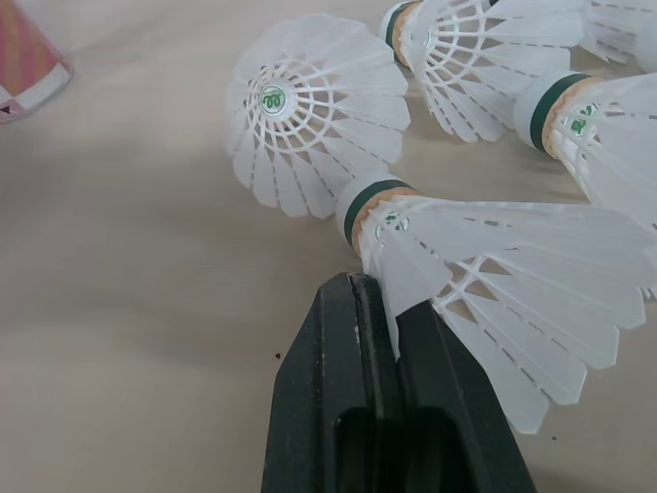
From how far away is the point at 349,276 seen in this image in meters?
0.093

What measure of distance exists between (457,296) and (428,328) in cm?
5.0

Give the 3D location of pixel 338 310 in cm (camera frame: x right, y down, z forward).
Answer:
(0.2, 1.1, 7.1)

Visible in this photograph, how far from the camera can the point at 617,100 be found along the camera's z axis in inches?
4.49

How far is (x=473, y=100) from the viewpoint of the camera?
16.0 centimetres

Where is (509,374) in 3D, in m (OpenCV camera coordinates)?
(0.045, 0.031, 0.099)

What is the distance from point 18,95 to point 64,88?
0.096 feet

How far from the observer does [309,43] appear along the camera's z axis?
0.142 metres

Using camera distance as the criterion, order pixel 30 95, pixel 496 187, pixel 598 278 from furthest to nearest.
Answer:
pixel 30 95 → pixel 496 187 → pixel 598 278

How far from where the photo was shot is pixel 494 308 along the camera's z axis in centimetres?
10.7

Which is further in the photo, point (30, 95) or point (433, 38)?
point (30, 95)

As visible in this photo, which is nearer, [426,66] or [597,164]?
[597,164]

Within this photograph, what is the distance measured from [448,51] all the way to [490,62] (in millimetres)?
18

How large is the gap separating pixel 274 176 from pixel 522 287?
9.4cm

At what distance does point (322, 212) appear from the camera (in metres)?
0.148

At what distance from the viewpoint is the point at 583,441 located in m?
0.093

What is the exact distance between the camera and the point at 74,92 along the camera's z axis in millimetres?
274

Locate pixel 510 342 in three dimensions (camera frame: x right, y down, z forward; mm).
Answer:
(46, 24, 102)

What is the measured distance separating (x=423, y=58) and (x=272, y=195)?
0.292 ft

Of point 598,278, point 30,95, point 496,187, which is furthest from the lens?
point 30,95

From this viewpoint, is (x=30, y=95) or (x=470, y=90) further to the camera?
(x=30, y=95)

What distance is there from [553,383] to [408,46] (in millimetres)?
141

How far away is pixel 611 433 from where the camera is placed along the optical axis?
9.3cm
